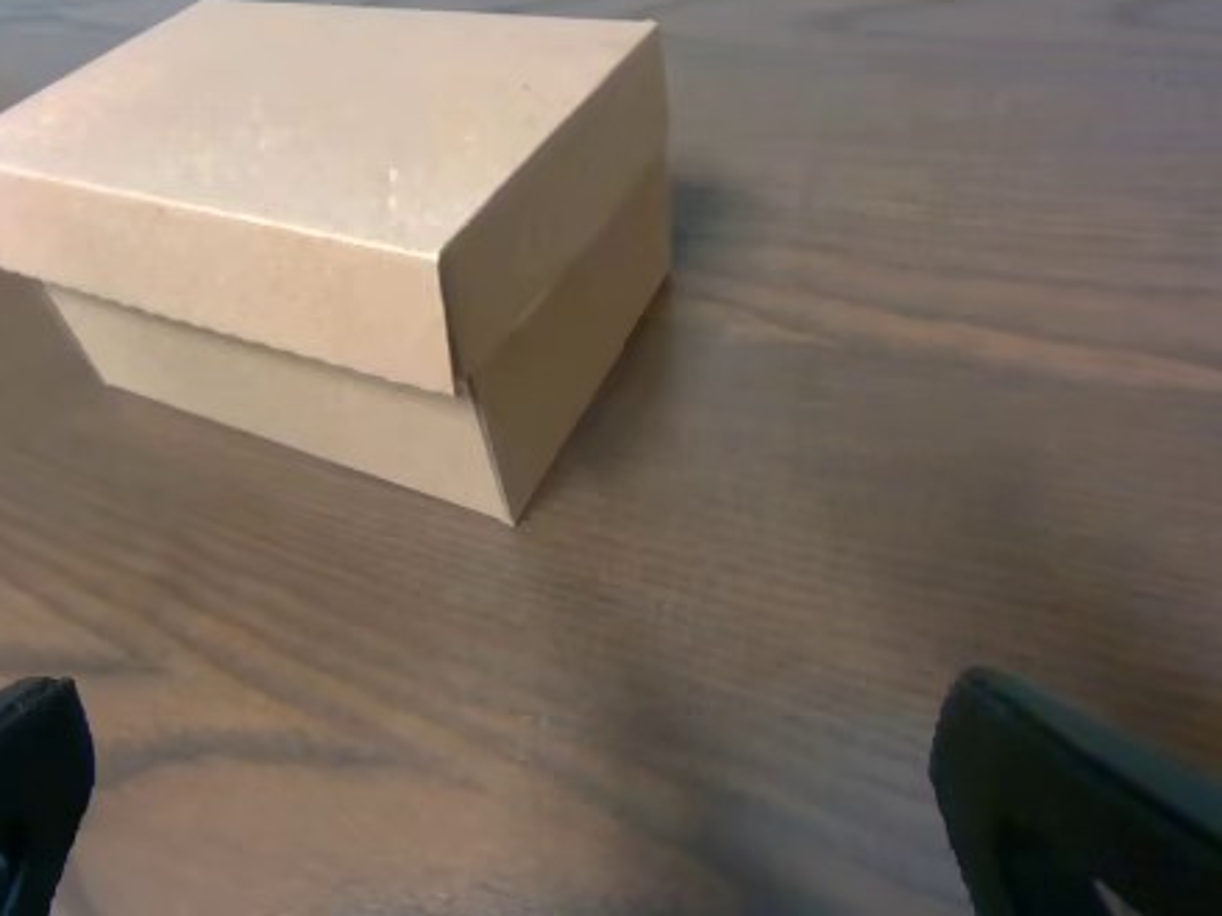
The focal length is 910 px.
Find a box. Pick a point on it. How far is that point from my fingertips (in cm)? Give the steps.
Where the fingertips would meet: at (499, 742), depth ≈ 9.5 cm
Box: at (327, 204), depth ≈ 22.8 cm
Forward = object depth - fingertip depth = 22.8 - 9.5 = 13.3 cm
Right of the fingertips ≈ -4.4 cm
Down from the fingertips ≈ -8.7 cm
Distance = sqrt(forward^2 + right^2 + down^2) = sqrt(13.3^2 + (-4.4)^2 + (-8.7)^2) = 16.5 cm
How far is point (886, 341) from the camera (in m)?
0.309
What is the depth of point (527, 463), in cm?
28.0
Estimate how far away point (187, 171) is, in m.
0.253
